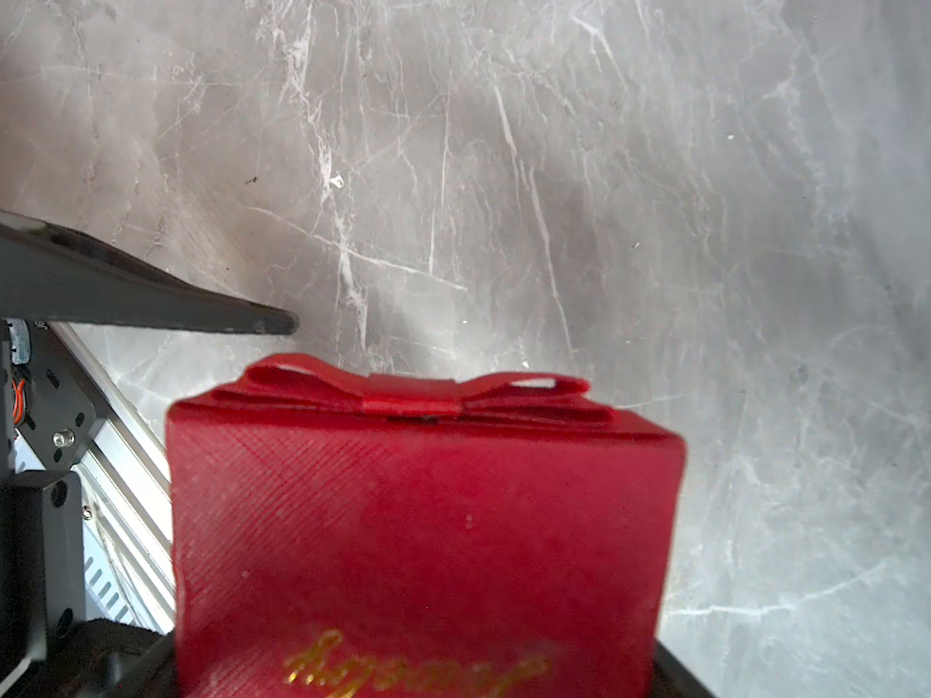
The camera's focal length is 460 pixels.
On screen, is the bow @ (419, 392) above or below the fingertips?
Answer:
The bow @ (419, 392) appears above the fingertips in the frame.
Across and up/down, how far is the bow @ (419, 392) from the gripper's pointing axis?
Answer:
You'd move 0.001 meters to the right and 0.052 meters up.
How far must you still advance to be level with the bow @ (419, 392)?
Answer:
I'd say 0.005 meters.
